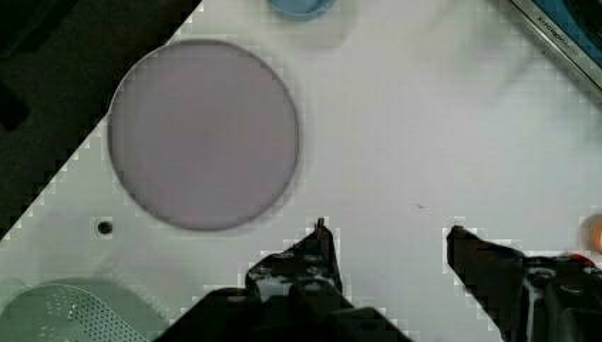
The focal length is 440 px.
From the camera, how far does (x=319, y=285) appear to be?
4.36 inches

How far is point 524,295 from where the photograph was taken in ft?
0.396

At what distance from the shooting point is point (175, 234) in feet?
1.734

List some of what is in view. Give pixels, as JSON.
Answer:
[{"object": "white table", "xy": [397, 128]}]

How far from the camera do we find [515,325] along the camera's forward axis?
4.95 inches

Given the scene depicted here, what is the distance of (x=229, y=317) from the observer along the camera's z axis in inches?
3.79

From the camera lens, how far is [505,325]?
0.132 metres

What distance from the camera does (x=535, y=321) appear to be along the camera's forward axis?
116mm

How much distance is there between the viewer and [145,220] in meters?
0.528
